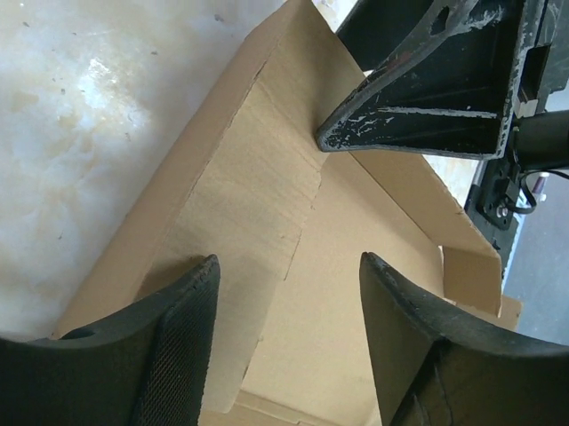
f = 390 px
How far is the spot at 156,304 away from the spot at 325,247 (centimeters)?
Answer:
about 19.3 cm
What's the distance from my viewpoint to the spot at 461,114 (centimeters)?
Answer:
about 15.3 cm
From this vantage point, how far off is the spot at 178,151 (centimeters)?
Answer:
about 19.2 cm
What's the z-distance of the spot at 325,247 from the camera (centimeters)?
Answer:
about 27.8 cm
